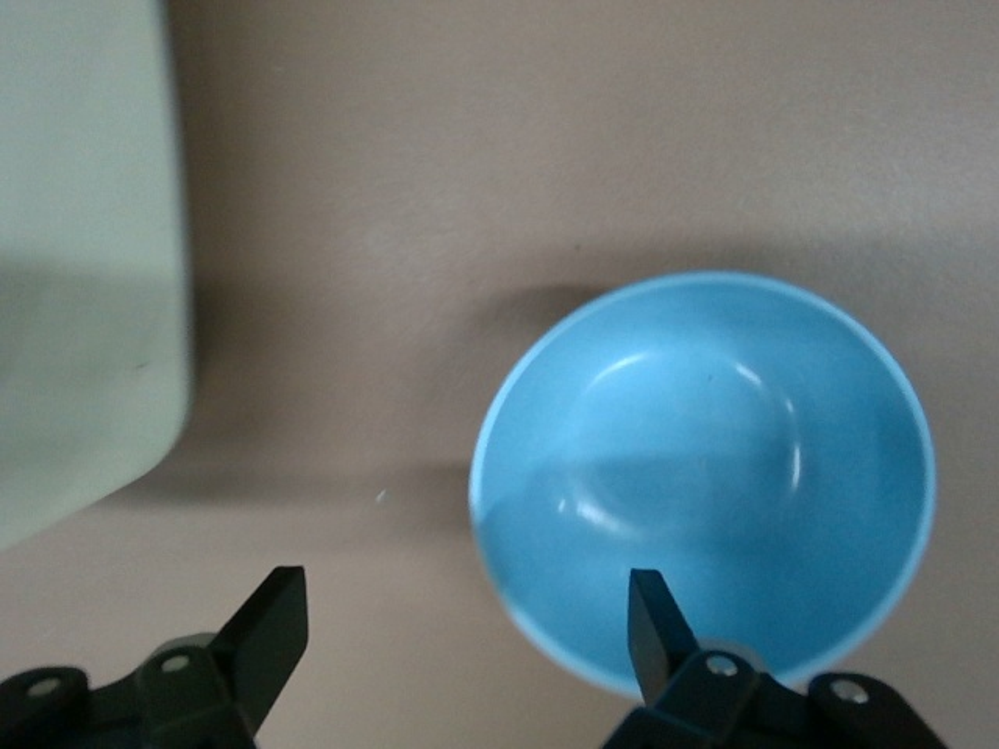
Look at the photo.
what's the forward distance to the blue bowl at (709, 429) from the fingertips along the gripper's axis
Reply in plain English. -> The approach depth from the fingertips to the blue bowl at (709, 429) is about 58 mm.
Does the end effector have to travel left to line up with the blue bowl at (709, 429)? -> No
